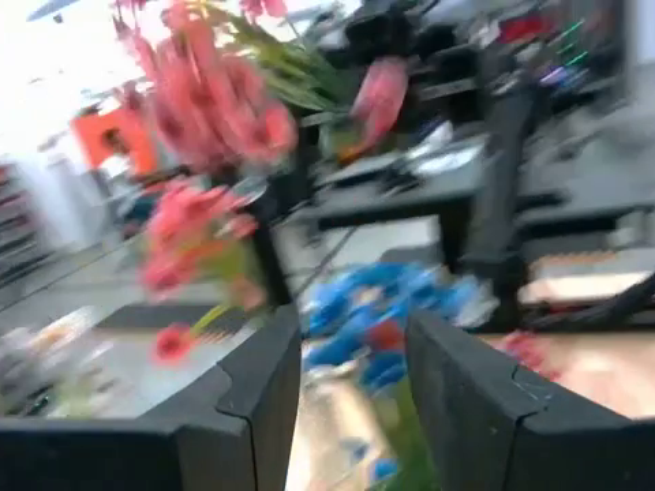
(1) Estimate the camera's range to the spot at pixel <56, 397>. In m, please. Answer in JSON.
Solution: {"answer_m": 2.599}
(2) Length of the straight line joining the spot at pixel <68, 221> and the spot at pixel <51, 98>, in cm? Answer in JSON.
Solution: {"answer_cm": 148.0}
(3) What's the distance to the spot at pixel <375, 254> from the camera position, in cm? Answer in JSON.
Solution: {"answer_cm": 322.4}
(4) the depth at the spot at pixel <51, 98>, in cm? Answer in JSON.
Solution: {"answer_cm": 485.7}
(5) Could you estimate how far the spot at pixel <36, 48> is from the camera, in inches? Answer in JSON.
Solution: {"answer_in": 182.8}
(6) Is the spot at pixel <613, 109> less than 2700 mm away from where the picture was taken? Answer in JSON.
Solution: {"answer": false}
